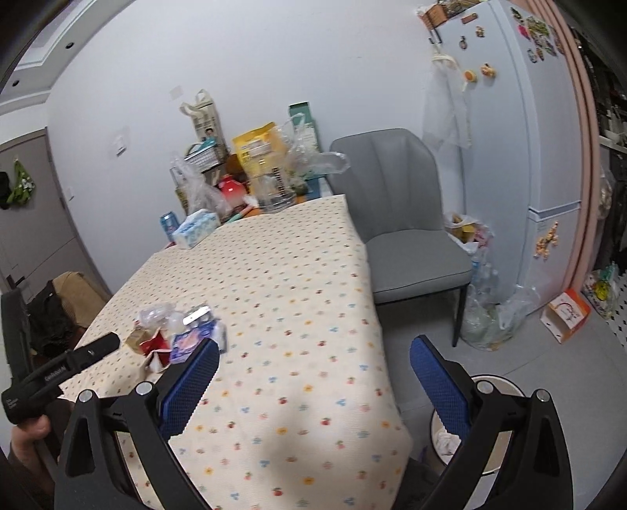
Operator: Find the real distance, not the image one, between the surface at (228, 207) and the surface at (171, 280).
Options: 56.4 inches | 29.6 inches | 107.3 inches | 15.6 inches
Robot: 15.6 inches
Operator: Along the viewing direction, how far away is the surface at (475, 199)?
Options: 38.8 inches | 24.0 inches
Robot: 38.8 inches
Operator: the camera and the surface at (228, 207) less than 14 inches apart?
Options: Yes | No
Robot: No
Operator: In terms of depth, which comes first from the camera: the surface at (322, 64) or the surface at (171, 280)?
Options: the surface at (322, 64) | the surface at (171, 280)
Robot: the surface at (171, 280)
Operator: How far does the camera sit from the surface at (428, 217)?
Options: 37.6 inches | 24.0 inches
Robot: 37.6 inches
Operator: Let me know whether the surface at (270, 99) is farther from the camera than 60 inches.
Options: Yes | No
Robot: No
